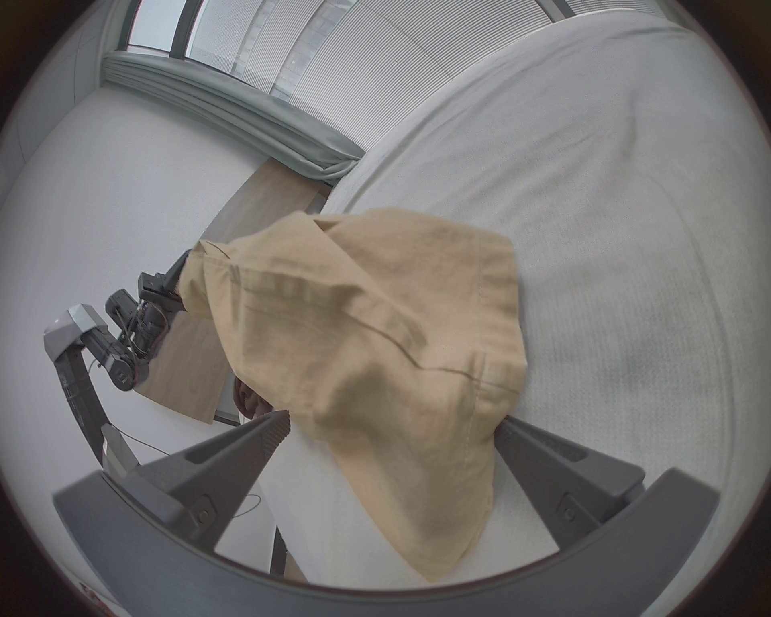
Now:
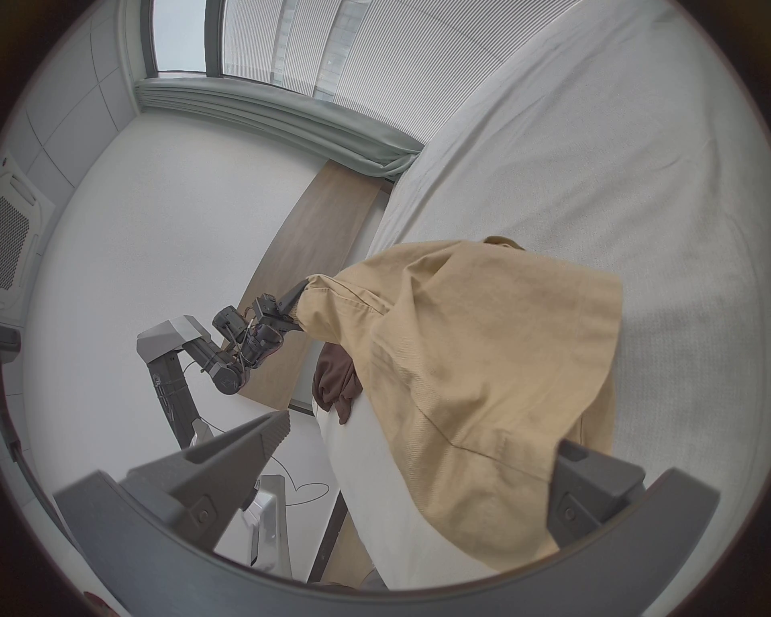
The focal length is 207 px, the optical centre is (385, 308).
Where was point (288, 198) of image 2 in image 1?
[222, 193]
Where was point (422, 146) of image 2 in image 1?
[363, 153]
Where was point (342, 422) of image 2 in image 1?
hidden
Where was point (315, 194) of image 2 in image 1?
[251, 191]
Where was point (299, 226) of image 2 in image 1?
[231, 222]
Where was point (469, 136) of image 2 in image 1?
[403, 141]
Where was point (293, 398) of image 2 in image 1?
[218, 409]
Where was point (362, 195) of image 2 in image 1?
[298, 196]
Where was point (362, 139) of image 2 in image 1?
[305, 140]
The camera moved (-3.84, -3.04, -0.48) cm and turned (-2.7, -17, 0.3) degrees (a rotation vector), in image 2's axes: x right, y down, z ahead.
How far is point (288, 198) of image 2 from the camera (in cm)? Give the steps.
Match in image 1: (222, 193)
Lens distortion: too large to triangulate
Depth by eye ≈ 105.4 cm
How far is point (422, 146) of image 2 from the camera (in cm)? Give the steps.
Match in image 1: (363, 153)
Lens distortion: too large to triangulate
Depth by eye ≈ 102.9 cm
